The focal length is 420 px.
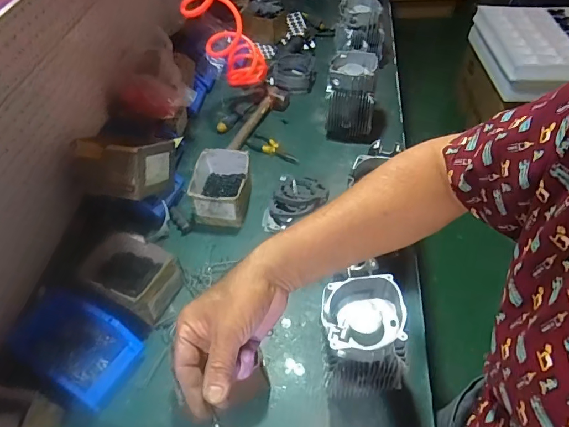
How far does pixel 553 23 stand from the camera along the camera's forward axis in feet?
5.636

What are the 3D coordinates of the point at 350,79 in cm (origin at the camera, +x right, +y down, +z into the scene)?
(16.3, -32.5, 99.7)

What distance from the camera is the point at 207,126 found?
122.8 centimetres

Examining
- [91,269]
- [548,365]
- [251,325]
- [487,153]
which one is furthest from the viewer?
[91,269]

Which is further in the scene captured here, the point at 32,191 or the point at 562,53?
the point at 562,53

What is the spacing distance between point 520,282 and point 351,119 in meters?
0.848

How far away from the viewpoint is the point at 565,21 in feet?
5.680

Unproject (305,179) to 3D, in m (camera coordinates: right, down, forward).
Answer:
(0.055, -0.086, 1.044)

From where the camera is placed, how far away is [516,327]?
0.958 feet

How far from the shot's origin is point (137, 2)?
1329 millimetres

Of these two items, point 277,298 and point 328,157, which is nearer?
point 277,298

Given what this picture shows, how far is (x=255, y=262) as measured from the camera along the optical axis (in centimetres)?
41.9

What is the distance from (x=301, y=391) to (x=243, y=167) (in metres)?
0.508

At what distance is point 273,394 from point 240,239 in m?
0.345

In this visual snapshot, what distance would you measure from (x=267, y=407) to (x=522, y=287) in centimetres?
55.0

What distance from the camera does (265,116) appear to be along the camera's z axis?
120.5 centimetres

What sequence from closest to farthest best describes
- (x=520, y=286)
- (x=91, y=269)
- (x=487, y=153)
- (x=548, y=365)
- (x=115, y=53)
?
(x=548, y=365), (x=520, y=286), (x=487, y=153), (x=91, y=269), (x=115, y=53)

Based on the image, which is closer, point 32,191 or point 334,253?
point 334,253

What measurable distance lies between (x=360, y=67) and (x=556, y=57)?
107.4cm

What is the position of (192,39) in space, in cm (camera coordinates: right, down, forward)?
(-27.2, -52.6, 127.9)

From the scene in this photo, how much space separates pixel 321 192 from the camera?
1026mm

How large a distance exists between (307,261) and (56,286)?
0.619 metres

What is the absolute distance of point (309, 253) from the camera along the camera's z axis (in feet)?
1.378
